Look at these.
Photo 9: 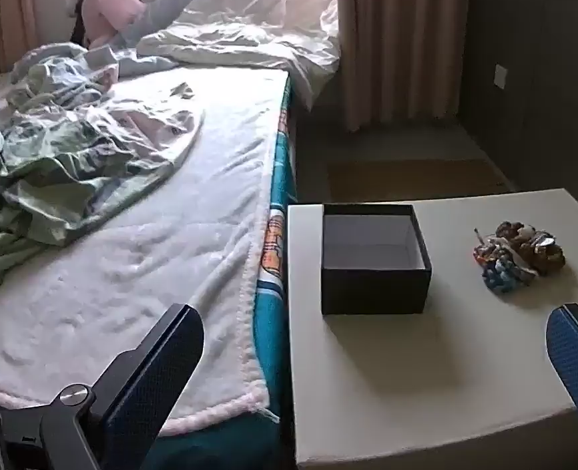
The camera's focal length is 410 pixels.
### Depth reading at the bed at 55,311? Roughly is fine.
~42 centimetres

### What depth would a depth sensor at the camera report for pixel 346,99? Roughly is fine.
~164 centimetres

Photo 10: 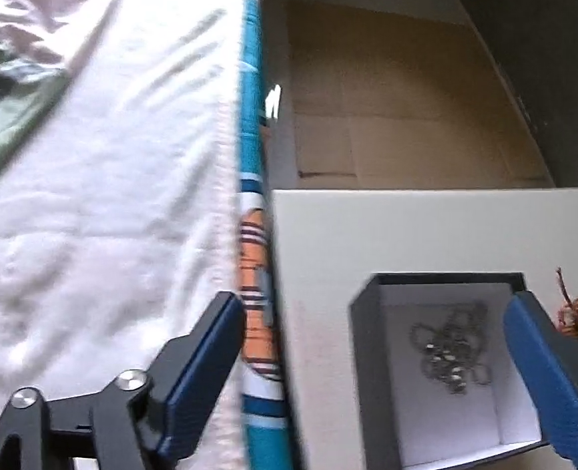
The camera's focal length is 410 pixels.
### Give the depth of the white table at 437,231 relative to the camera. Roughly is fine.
~31 centimetres

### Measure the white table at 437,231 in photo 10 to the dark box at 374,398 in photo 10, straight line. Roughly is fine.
~15 centimetres

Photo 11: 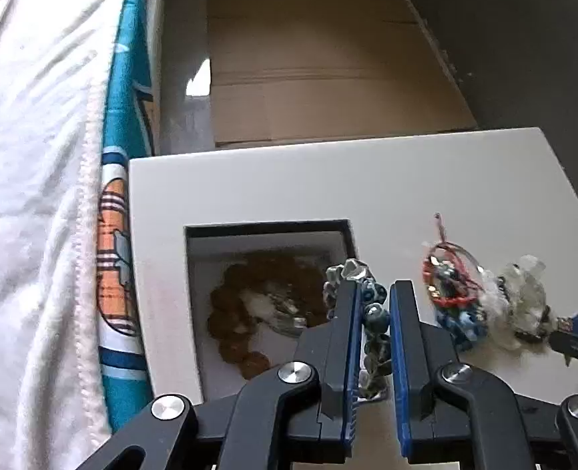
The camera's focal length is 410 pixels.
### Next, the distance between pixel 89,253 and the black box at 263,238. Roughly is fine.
~14 centimetres

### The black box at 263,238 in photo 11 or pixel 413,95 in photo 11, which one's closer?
the black box at 263,238 in photo 11

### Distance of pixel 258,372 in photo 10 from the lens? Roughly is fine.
~25 centimetres

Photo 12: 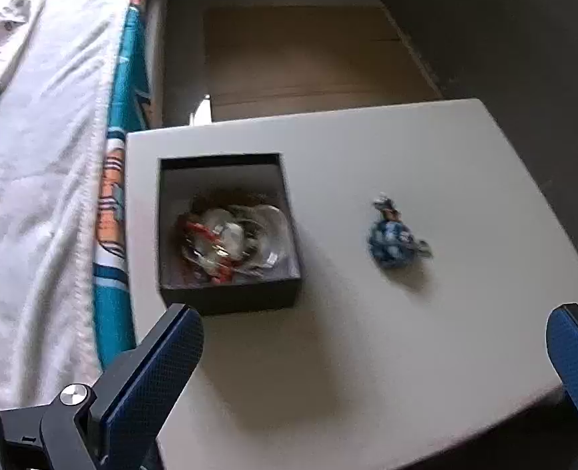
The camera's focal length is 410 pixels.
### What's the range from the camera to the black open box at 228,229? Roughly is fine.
~32 centimetres

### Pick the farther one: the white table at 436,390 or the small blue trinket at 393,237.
the small blue trinket

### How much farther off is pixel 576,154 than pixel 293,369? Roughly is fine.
~38 centimetres

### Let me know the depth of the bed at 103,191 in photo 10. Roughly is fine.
~29 centimetres

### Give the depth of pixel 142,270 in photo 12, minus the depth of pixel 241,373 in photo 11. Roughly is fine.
8 centimetres

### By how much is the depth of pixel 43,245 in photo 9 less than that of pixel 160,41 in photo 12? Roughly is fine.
36 centimetres

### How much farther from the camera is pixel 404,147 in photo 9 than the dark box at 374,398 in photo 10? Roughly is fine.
149 centimetres

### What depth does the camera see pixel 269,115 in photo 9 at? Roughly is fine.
~87 centimetres

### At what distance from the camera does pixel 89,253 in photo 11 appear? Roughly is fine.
~28 centimetres

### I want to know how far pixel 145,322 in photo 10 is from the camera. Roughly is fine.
~25 centimetres

